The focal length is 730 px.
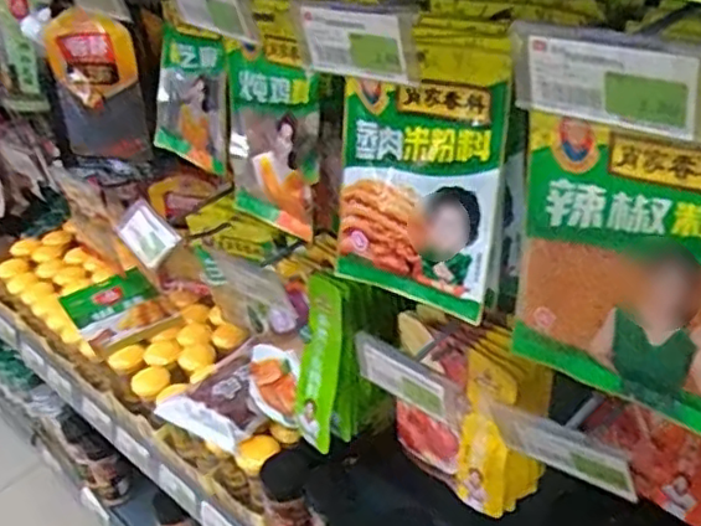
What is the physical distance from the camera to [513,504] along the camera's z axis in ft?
2.18

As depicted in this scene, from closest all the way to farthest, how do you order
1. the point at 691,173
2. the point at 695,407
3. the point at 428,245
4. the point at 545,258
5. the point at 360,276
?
the point at 691,173 < the point at 695,407 < the point at 545,258 < the point at 428,245 < the point at 360,276

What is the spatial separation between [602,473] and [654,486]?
216 millimetres

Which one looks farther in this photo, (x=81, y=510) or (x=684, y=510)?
(x=81, y=510)

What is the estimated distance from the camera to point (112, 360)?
39.33 inches

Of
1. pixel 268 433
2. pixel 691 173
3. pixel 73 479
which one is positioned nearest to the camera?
pixel 691 173

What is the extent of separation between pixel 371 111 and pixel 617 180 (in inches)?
7.12

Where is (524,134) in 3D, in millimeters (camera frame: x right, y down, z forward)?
(111, -82, 466)

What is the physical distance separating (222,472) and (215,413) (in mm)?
94

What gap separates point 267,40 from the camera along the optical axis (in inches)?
22.42

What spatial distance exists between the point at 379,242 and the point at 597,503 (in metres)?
0.33

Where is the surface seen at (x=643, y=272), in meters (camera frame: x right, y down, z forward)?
(0.170, 0.005, 0.423)

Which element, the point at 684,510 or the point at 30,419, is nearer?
the point at 684,510

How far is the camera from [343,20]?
1.419ft

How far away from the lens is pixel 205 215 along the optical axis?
0.82 metres

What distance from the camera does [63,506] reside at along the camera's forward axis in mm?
1248

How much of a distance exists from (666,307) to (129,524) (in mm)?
1005

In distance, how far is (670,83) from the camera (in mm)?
316

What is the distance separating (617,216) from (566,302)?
71mm

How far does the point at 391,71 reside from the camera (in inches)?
16.96

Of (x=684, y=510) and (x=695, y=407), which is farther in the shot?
(x=684, y=510)

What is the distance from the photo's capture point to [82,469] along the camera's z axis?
1184 mm

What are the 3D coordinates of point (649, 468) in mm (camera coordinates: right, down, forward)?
(260, 179, 633)
